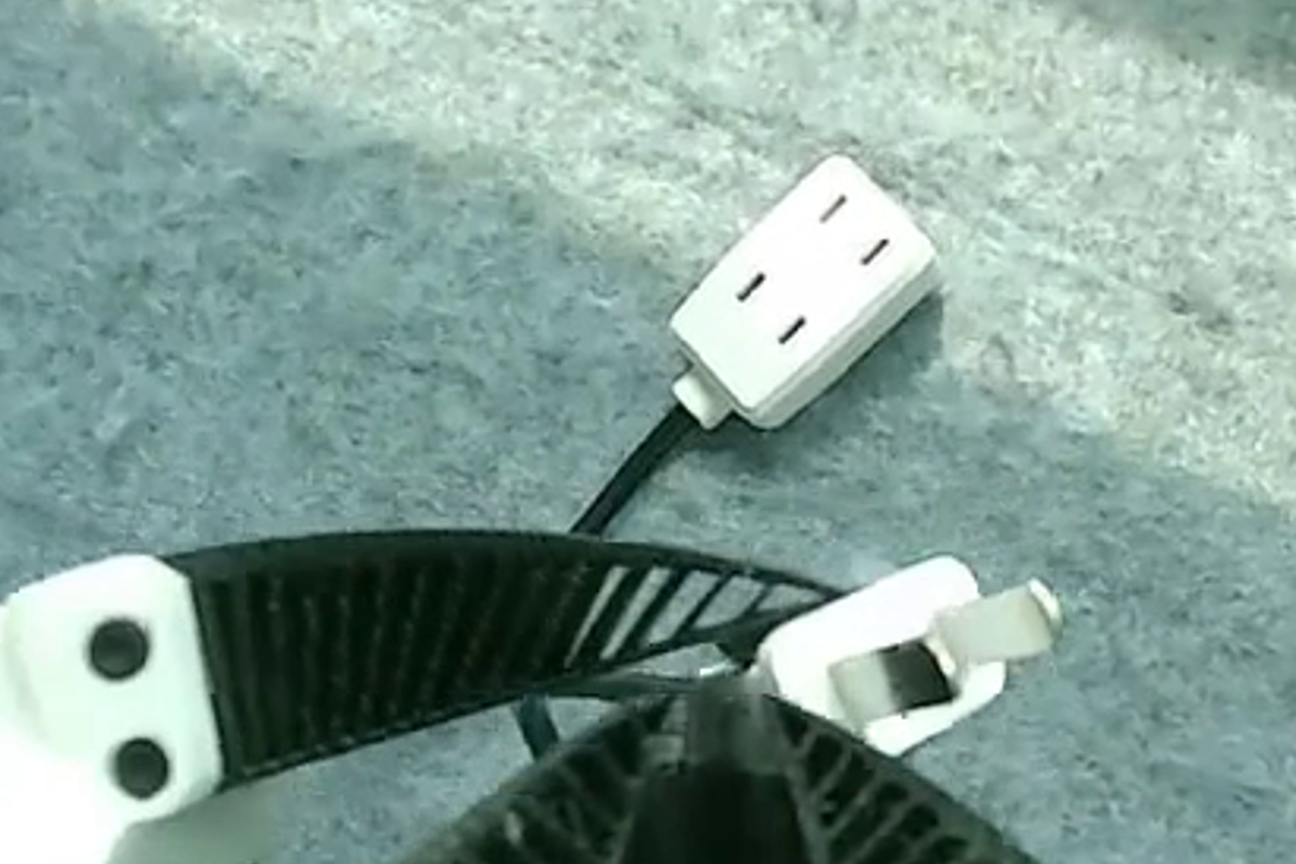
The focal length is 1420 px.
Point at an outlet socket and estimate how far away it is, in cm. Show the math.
Position in the image: (805, 288)
Endpoints: (691, 409), (898, 201)
Size in the image = √((898 − 691)² + (409 − 201)²) = 293 px
Real size ≈ 5.7 cm
Depth = focal length × real size / size in the image = 1420 × 5.7 / 293 = 27.6 cm
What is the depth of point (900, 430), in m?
0.287
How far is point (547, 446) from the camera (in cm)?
28.8
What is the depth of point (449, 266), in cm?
29.6
